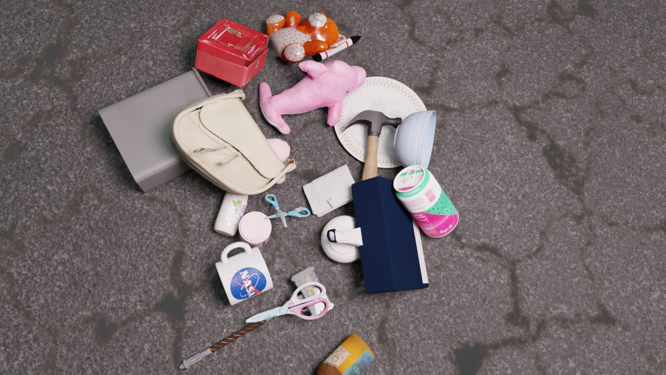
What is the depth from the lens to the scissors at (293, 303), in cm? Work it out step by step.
Opposite edges: (249, 323), (315, 281)
True size across the line of sight ≈ 15.8 cm
Size in the image = √((315 − 249)² + (323 − 281)²) = 78 px
Focal length ≈ 480 px
Depth = focal length × true size / size in the image = 480 × 15.8 / 78 = 97.2 cm
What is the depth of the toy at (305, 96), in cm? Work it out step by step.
Opposite edges: (259, 98), (365, 80)
True size across the line of sight ≈ 25.0 cm
Size in the image = √((365 − 259)² + (98 − 80)²) = 108 px
Depth = focal length × true size / size in the image = 480 × 25.0 / 108 = 111.1 cm
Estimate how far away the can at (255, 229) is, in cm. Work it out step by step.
Opposite edges: (255, 211), (255, 246)
True size across the line of sight ≈ 7.5 cm
Size in the image = 246 − 211 = 35 px
Depth = focal length × true size / size in the image = 480 × 7.5 / 35 = 102.9 cm
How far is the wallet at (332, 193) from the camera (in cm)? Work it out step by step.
Opposite edges: (308, 202), (354, 179)
True size across the line of sight ≈ 11.4 cm
Size in the image = √((354 − 308)² + (202 − 179)²) = 51 px
Depth = focal length × true size / size in the image = 480 × 11.4 / 51 = 107.3 cm
